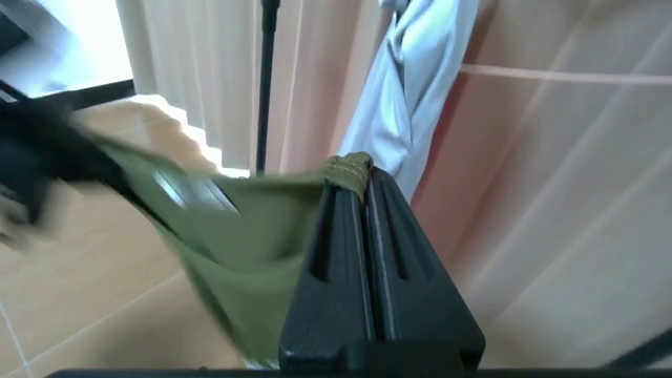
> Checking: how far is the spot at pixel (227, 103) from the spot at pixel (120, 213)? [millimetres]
That's roughly 525 mm.
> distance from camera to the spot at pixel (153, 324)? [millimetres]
Close to 915 mm.
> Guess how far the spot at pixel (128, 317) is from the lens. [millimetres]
Approximately 921 mm.
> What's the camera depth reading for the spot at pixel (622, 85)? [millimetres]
It's 475 mm away.
